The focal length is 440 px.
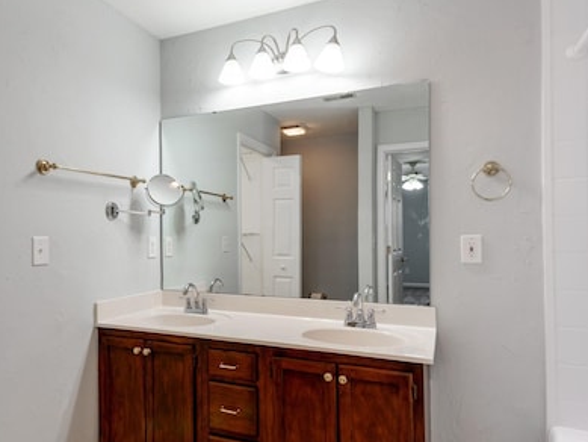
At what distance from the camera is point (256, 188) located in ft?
7.97

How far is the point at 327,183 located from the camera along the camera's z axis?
7.53 feet

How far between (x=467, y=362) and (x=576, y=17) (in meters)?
1.44

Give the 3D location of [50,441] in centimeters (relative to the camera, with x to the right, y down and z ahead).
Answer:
(-106, 96, 176)

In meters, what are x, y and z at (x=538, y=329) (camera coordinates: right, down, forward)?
(0.98, 0.45, 1.94)

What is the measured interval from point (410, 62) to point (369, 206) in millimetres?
673

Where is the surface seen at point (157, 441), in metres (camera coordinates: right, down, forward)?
(-0.62, 1.01, 1.91)

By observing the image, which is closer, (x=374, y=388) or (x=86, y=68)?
(x=374, y=388)

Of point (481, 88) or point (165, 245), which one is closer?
point (481, 88)

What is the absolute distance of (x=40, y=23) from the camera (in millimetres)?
1807

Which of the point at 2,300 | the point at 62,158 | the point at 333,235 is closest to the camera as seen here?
the point at 2,300

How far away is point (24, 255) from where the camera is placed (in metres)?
1.67

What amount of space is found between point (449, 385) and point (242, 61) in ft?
6.30

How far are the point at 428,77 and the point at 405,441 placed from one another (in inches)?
60.2

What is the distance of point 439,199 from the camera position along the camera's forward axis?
6.86 ft

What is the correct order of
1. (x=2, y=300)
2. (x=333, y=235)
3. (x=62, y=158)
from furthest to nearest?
(x=333, y=235) → (x=62, y=158) → (x=2, y=300)

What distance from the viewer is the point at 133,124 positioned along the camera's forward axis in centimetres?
238

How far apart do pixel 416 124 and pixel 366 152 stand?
0.25 metres

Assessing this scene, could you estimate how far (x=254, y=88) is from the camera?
96.4 inches

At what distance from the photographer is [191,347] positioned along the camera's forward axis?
186 cm

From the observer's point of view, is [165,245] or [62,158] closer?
[62,158]

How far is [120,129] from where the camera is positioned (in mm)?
2270

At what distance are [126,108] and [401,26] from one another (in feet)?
4.65
